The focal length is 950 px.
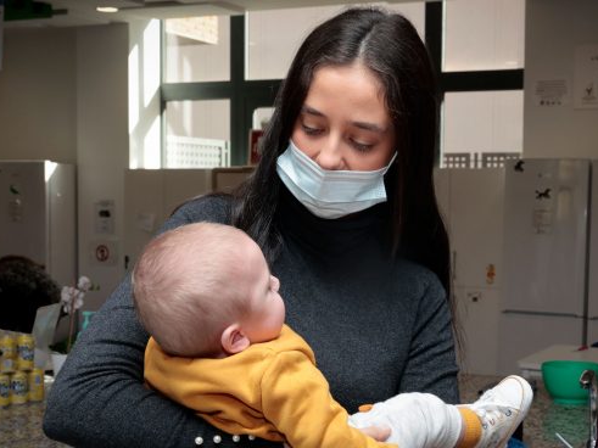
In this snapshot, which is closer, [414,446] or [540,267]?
[414,446]

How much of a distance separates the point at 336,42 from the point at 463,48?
631cm

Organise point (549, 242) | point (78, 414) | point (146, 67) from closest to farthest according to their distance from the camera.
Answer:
point (78, 414) → point (549, 242) → point (146, 67)

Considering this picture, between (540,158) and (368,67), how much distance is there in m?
5.61

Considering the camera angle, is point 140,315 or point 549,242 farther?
point 549,242

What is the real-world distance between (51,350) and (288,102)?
2837 mm

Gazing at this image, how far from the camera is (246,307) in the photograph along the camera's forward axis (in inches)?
47.5

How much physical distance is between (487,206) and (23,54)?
4.76m

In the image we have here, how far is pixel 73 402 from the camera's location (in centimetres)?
113

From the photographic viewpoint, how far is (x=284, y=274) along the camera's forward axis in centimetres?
139

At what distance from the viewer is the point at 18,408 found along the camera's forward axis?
325 cm

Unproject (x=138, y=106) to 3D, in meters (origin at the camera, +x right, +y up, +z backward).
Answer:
(-1.41, 1.03, -8.38)

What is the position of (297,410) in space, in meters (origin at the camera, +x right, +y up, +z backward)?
(0.00, -0.22, -1.12)

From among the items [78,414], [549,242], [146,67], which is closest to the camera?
[78,414]

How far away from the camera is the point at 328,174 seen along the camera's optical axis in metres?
1.36

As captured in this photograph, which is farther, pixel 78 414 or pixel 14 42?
pixel 14 42

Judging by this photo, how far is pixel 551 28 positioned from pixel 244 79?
2.68 m

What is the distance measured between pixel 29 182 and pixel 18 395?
5140 millimetres

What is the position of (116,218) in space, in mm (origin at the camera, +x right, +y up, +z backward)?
(-1623, 49, -8486)

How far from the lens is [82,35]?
849 cm

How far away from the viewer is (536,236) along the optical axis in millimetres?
6560

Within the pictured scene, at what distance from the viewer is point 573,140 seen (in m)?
6.97

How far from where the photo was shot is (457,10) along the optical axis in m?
7.39
